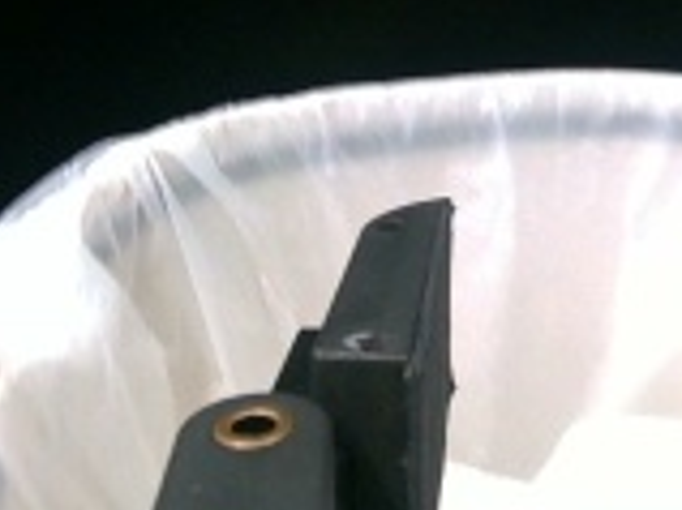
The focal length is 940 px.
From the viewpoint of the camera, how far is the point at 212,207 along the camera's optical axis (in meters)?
0.254

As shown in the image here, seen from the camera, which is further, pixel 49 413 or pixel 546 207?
pixel 546 207

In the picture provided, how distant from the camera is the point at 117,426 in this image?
0.715 ft

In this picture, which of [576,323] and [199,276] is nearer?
[199,276]

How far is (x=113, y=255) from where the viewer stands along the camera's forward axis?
0.768 ft

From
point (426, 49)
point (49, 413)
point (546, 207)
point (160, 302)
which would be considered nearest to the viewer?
point (49, 413)

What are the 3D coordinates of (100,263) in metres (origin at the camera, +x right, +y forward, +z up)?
(-0.053, 0.223, -0.002)

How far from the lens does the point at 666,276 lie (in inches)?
10.39

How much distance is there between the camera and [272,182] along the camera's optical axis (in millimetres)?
260

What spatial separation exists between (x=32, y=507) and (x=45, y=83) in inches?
39.27

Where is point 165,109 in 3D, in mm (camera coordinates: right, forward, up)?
(-200, 1125, 171)

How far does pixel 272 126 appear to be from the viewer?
25.7 centimetres

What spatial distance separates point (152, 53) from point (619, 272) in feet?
2.909

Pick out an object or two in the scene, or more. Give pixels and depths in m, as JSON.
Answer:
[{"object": "white bag", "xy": [529, 186], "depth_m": 0.265}]

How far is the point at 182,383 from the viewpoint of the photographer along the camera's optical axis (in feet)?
0.822

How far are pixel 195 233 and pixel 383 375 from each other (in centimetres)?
18.3

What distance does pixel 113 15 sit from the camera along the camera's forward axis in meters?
1.047

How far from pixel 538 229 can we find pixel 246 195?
84 mm
